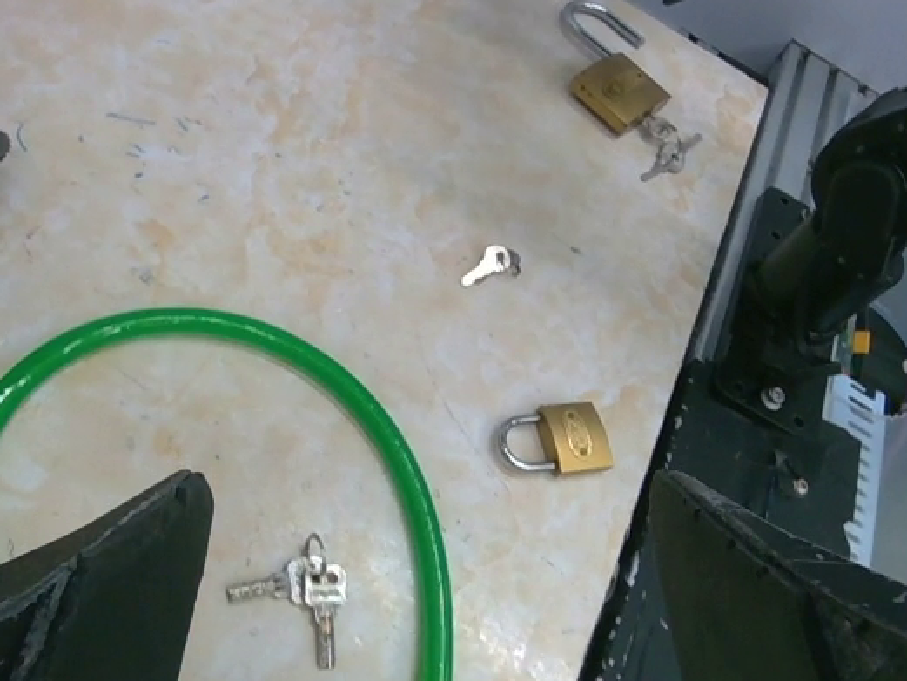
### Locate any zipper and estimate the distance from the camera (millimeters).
I can't find the zipper in this picture.

### Is the single loose key seen at (490, 265) inside 100 millimeters of the manipulator's finger tips? Answer yes or no.
No.

### Give the pixel coordinates of a small brass padlock.
(559, 439)

